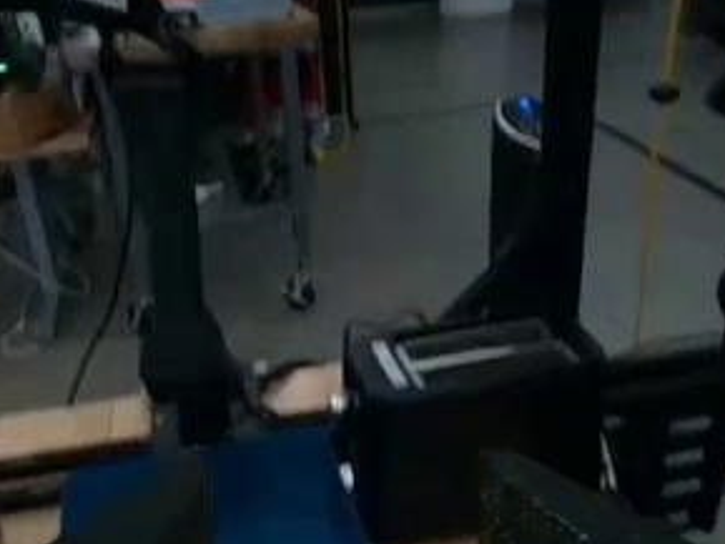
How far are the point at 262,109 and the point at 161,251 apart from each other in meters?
2.94

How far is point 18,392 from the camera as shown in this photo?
2.57 meters

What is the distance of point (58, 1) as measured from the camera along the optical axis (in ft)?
1.64

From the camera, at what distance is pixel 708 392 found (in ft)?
3.01

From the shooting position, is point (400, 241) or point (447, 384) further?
point (400, 241)

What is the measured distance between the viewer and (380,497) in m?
0.70

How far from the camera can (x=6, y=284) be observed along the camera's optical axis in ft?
10.97

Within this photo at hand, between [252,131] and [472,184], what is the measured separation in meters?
1.11

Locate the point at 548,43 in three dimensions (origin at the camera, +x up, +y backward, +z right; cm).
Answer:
(19.6, -74.2, 15.8)

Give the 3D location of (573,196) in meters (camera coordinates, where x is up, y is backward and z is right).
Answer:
(0.067, -0.776, 0.191)

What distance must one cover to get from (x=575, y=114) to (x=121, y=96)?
397 mm

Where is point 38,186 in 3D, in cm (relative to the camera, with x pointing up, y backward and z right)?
(32.5, -302.1, -122.9)

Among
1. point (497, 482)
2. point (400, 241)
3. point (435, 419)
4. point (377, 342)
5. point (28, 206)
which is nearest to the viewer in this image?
point (497, 482)

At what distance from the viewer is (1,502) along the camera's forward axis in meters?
0.79

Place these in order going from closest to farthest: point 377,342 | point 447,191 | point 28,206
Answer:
point 377,342 → point 28,206 → point 447,191

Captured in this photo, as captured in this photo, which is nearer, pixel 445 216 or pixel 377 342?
pixel 377 342

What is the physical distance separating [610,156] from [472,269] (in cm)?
149.9

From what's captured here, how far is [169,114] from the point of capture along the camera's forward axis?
0.71 m

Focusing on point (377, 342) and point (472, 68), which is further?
point (472, 68)

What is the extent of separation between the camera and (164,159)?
723mm

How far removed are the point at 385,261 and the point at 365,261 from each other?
8.0cm

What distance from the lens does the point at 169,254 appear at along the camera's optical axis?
0.75 meters

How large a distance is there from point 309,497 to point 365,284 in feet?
7.69
